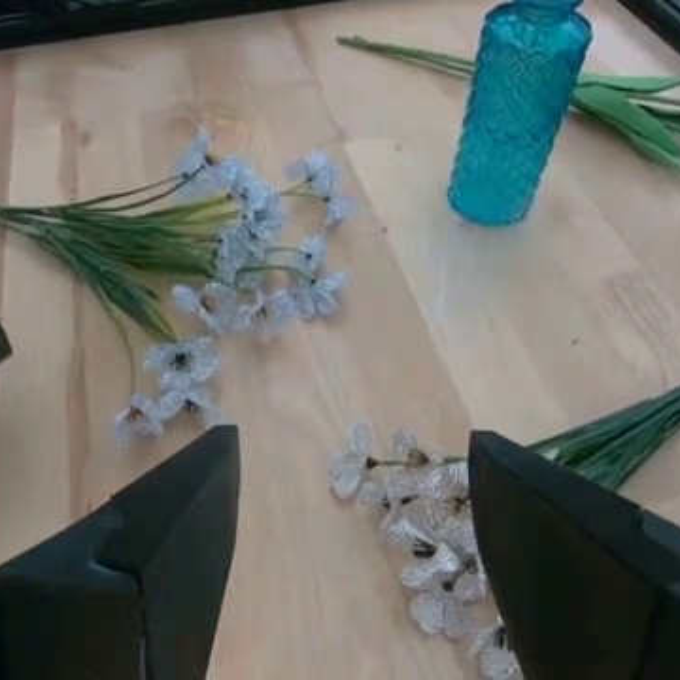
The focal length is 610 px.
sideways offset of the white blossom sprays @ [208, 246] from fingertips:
Left 6.5 cm
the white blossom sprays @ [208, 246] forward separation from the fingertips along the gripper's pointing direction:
26.2 cm
